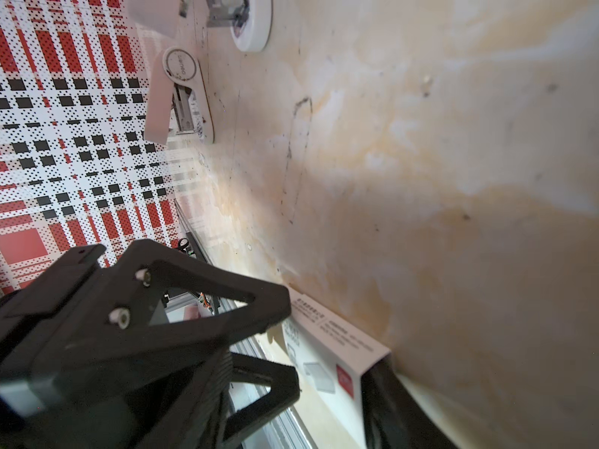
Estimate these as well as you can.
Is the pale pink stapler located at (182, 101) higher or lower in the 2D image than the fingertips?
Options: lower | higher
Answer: higher
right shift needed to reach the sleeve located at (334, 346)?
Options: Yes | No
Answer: Yes
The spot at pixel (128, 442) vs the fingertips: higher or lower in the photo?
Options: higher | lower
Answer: lower
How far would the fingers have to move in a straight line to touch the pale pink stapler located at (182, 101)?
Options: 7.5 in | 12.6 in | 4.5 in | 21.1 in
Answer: 7.5 in
